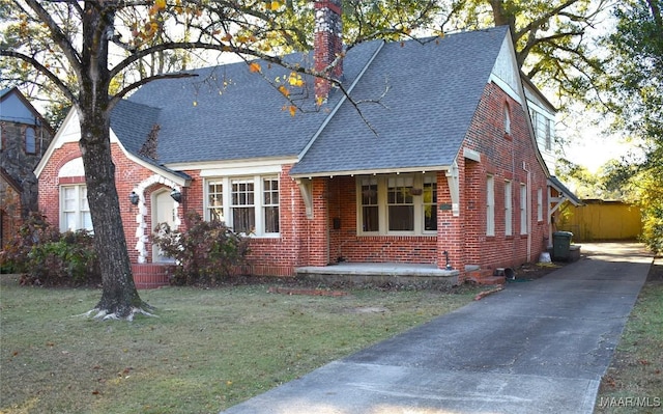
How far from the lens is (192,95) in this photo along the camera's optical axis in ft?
68.6

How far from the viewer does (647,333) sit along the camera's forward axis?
8.48 m

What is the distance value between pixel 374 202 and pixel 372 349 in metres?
9.03

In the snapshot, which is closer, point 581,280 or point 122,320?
point 122,320

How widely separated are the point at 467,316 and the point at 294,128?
321 inches

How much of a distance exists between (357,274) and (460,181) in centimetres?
317

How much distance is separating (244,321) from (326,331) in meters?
1.67

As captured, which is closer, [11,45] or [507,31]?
[11,45]

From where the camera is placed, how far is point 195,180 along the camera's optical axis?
17297mm

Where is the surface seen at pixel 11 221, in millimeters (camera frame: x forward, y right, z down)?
(21500, -10865, 493)

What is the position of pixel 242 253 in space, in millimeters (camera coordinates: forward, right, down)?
(15680, -2196, 1156)

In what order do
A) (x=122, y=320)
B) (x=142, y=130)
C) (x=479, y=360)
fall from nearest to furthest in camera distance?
1. (x=479, y=360)
2. (x=122, y=320)
3. (x=142, y=130)

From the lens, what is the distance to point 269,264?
53.4ft

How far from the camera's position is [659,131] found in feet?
50.3

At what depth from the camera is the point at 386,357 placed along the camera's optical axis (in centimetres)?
742

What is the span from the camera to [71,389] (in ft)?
20.7

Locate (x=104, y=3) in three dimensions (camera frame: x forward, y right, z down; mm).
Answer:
(9352, -3362, -3002)

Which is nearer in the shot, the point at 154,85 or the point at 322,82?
the point at 322,82

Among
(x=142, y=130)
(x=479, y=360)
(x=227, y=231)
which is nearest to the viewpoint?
(x=479, y=360)

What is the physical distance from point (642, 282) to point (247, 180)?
33.3 feet

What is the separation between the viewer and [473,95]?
599 inches

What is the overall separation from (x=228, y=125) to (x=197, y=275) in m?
4.78

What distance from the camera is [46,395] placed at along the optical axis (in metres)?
6.12
